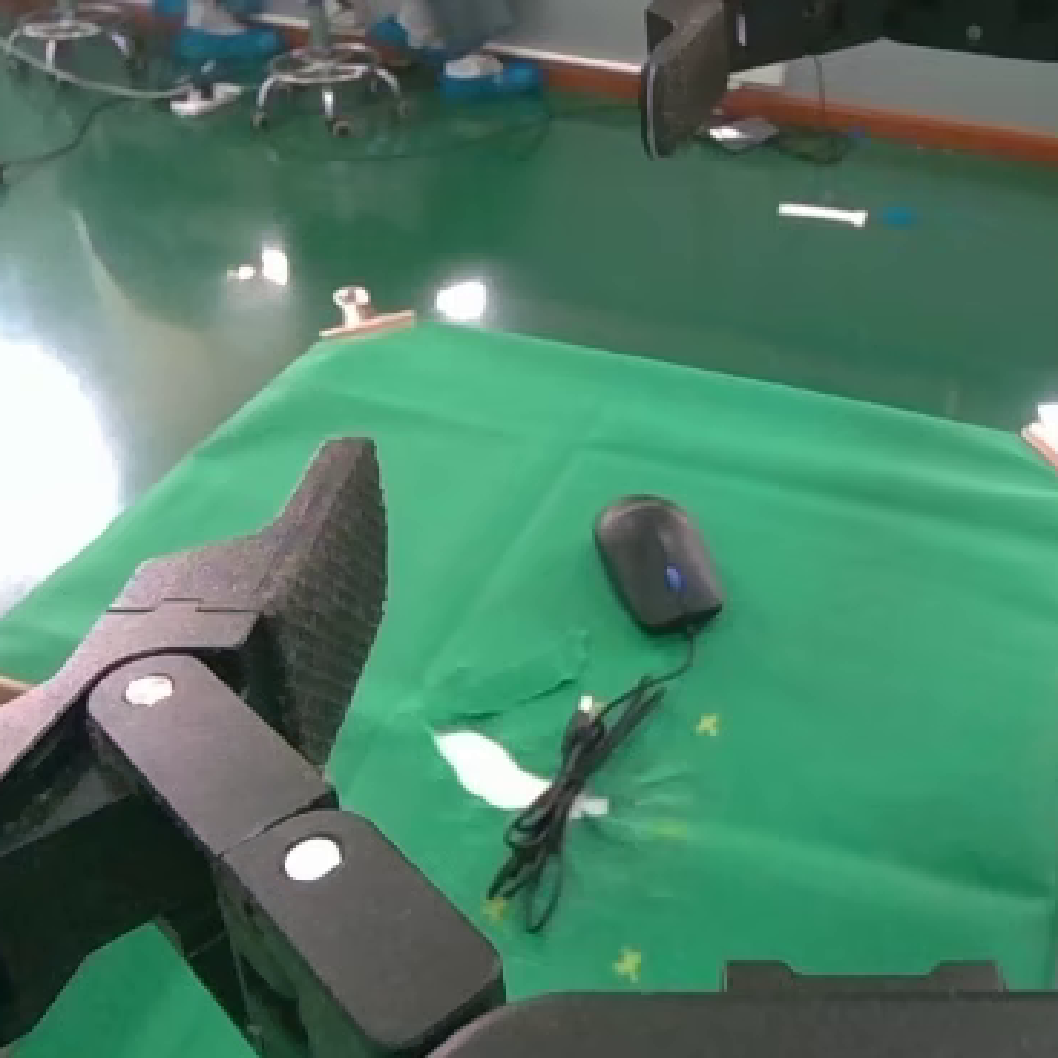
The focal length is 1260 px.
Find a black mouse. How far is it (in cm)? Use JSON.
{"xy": [656, 562], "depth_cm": 72.2}
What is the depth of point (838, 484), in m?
0.836
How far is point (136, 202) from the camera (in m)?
2.572
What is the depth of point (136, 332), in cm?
215.3
